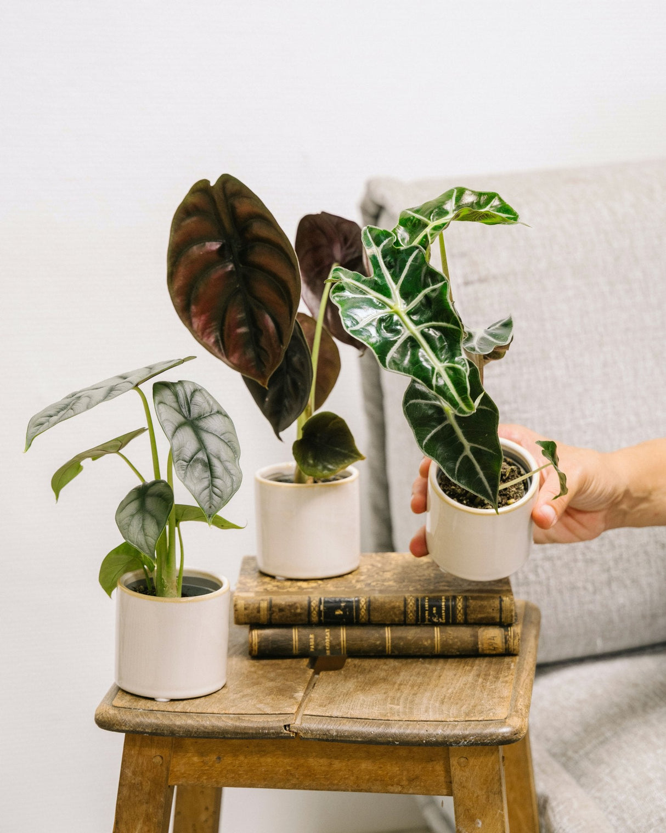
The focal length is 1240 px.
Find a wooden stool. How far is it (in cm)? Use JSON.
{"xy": [334, 735], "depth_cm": 76.2}
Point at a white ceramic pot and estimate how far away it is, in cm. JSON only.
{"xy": [480, 529], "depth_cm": 80.5}
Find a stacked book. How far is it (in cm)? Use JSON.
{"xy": [376, 612], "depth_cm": 85.6}
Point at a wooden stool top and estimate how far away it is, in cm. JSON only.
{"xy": [351, 697], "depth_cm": 79.8}
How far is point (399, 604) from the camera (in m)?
0.858
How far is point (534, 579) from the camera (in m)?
1.062
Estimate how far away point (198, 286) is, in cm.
75.1
